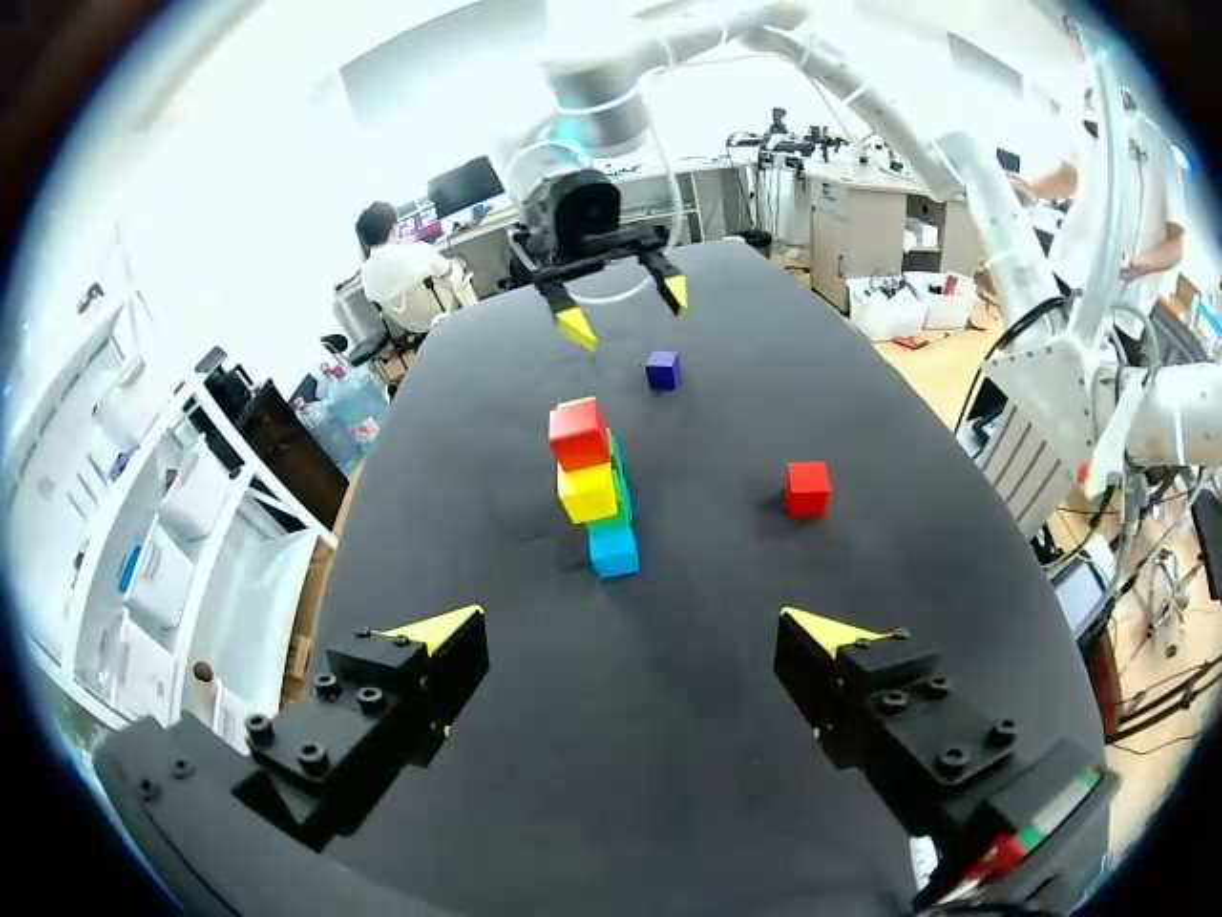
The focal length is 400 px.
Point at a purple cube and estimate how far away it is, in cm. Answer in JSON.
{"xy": [663, 362], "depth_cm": 42.0}
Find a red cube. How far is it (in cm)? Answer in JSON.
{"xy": [808, 486], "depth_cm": 28.0}
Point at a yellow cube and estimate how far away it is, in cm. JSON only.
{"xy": [587, 491], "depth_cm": 24.5}
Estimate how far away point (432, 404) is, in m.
0.53
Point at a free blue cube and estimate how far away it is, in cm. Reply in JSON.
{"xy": [613, 545], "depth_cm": 28.0}
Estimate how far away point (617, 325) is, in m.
0.56
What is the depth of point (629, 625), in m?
0.27
